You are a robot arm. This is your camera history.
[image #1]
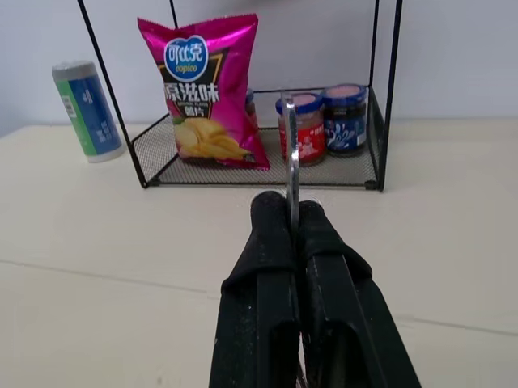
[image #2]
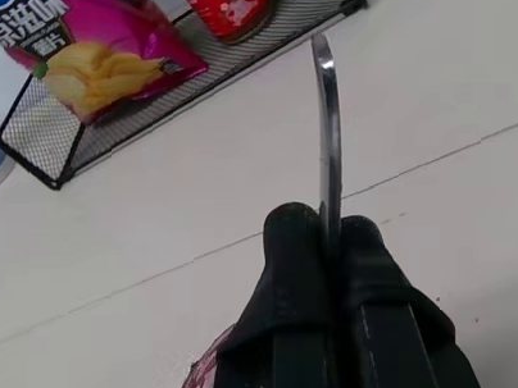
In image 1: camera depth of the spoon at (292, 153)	80 millimetres.
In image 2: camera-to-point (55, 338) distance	296 millimetres.
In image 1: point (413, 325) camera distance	209 millimetres.
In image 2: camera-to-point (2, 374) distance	304 millimetres.
